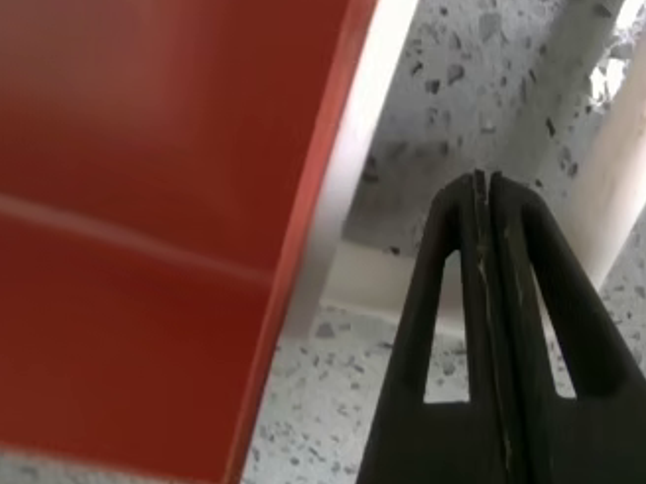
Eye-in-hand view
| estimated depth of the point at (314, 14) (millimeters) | 125 |
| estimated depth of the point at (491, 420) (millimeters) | 78 |
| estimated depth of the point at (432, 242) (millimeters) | 113 |
